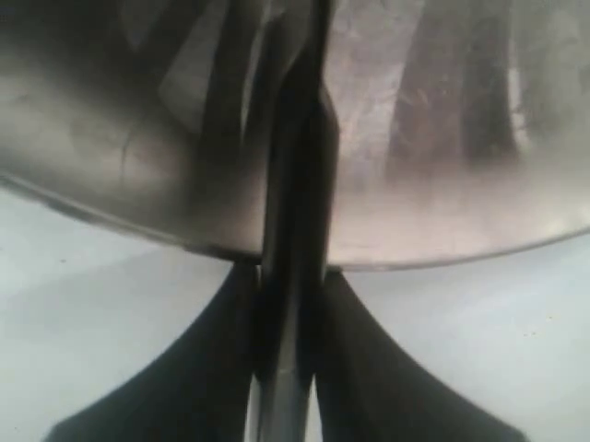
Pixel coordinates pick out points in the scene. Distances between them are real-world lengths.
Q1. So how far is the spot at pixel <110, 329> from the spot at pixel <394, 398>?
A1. 99 mm

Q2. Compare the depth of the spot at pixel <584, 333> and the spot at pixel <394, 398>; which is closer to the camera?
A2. the spot at pixel <394, 398>

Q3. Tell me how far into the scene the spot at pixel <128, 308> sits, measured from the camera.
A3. 131 mm

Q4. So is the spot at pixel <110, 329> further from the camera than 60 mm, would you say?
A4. yes

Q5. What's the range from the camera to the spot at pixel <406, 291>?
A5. 155 mm

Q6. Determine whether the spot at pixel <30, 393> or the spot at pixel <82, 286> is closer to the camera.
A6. the spot at pixel <82, 286>

